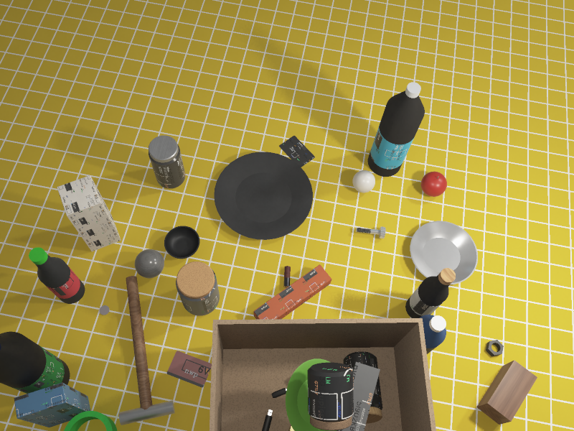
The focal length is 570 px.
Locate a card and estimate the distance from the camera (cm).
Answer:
[297, 151], 150.5 cm

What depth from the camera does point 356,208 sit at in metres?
1.443

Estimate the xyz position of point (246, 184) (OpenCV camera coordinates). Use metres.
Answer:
(-0.102, -0.077, 1.451)

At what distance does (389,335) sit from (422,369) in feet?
0.446

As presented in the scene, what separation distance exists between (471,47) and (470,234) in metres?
0.606

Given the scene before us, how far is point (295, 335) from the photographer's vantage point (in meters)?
1.170

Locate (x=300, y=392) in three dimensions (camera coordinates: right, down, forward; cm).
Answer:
(2.5, 33.9, 110.1)

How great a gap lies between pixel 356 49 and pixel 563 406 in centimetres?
106.3

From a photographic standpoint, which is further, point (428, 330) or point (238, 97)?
point (238, 97)

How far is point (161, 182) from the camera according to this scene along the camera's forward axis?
4.640 feet

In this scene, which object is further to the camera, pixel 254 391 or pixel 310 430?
pixel 254 391

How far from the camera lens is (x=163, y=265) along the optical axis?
1.313 m

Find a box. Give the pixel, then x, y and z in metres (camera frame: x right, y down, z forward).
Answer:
[88, 212], at (-0.417, -0.005, 1.206)

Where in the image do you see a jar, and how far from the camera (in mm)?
(330, 396), 1004 mm

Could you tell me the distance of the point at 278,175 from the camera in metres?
1.467

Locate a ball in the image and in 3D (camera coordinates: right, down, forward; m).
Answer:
(364, 181), at (0.190, -0.084, 1.416)

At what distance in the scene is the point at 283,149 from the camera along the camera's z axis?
1.505 metres

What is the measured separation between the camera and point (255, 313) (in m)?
1.281

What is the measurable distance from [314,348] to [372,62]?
0.837 meters

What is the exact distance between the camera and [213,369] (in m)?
1.043

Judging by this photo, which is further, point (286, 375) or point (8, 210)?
point (8, 210)
